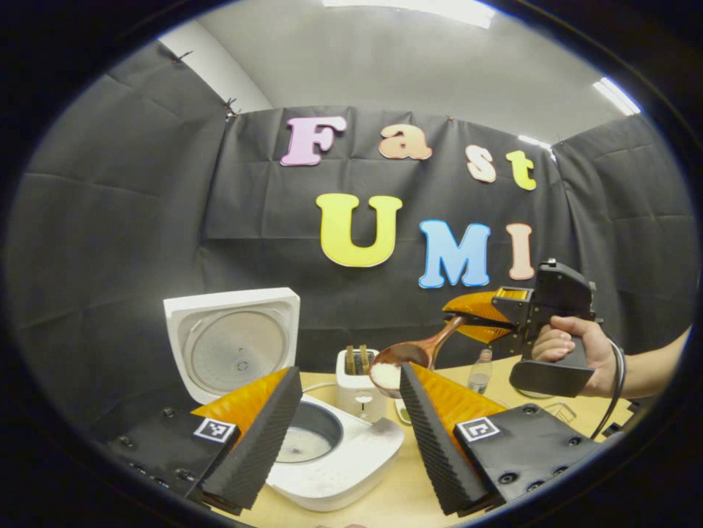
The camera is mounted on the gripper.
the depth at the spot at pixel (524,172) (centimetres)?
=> 92.6 cm.
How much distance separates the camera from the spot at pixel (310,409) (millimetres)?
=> 402 mm.
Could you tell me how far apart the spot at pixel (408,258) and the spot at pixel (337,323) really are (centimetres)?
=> 40.8 cm.
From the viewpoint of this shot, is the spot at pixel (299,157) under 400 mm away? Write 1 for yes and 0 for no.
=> 0
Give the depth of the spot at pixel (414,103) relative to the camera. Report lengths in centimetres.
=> 197.2 cm.
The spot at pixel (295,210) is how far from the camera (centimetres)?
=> 89.3 cm.
